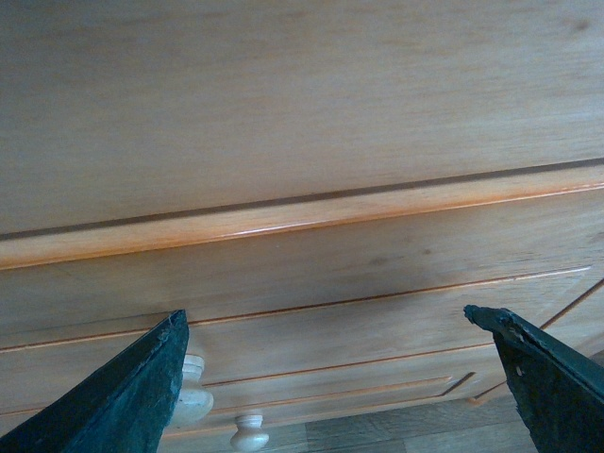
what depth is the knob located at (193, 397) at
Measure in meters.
Approximately 0.116 m
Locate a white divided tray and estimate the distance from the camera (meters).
I don't see the white divided tray anywhere in the frame.
